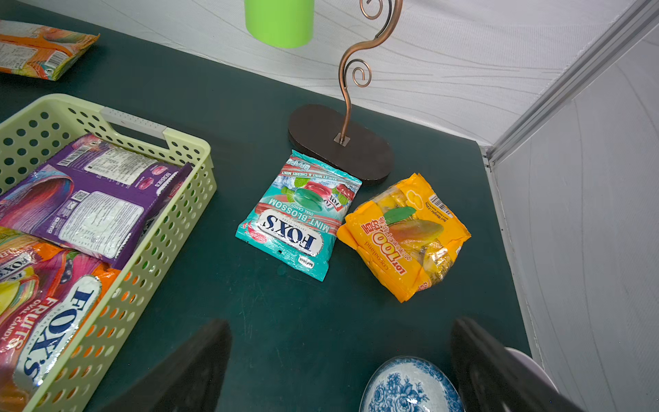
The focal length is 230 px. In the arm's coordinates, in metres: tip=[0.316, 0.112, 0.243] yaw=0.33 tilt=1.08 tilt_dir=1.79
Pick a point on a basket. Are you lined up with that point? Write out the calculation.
Basket: pixel (97, 342)
Going straight down, the gripper lands at: (297, 357)
Error right in the picture ≈ -0.187 m
Error up in the picture ≈ 0.005 m
Picture right, in the arm's axes = (cos(yaw), sin(yaw)) = (cos(0.33), sin(0.33)) = (0.946, 0.324)
Picture up, in the arm's axes = (-sin(yaw), cos(yaw)) = (-0.324, 0.946)
Move = error right × picture right + error up × picture up = -0.187 × (0.946, 0.324) + 0.005 × (-0.324, 0.946) = (-0.179, -0.056) m
New position = tip + move = (0.316, 0.112) + (-0.179, -0.056) = (0.137, 0.056) m
Length of the move = √((-0.179)² + (-0.056)²) = 0.188 m
Lined up (within 0.02 m)? 0.188 ≥ 0.02, so no
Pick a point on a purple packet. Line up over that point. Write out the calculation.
Purple packet: pixel (85, 202)
Going straight down, the gripper lands at: (297, 357)
Error right in the picture ≈ -0.261 m
Error up in the picture ≈ 0.132 m
Picture right, in the arm's axes = (cos(yaw), sin(yaw)) = (cos(0.33), sin(0.33)) = (0.946, 0.324)
Picture up, in the arm's axes = (-sin(yaw), cos(yaw)) = (-0.324, 0.946)
Move = error right × picture right + error up × picture up = -0.261 × (0.946, 0.324) + 0.132 × (-0.324, 0.946) = (-0.290, 0.040) m
New position = tip + move = (0.316, 0.112) + (-0.290, 0.040) = (0.026, 0.152) m
Length of the move = √((-0.290)² + 0.040²) = 0.293 m
Already lined up (within 0.02 m)? 0.293 ≥ 0.02, so no
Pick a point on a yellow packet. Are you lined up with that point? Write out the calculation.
Yellow packet: pixel (406, 233)
Going straight down, the gripper lands at: (297, 357)
Error right in the picture ≈ 0.141 m
Error up in the picture ≈ 0.146 m
Picture right, in the arm's axes = (cos(yaw), sin(yaw)) = (cos(0.33), sin(0.33)) = (0.946, 0.324)
Picture up, in the arm's axes = (-sin(yaw), cos(yaw)) = (-0.324, 0.946)
Move = error right × picture right + error up × picture up = 0.141 × (0.946, 0.324) + 0.146 × (-0.324, 0.946) = (0.086, 0.184) m
New position = tip + move = (0.316, 0.112) + (0.086, 0.184) = (0.402, 0.296) m
Length of the move = √(0.086² + 0.184²) = 0.203 m
Lined up (within 0.02 m)? 0.203 ≥ 0.02, so no
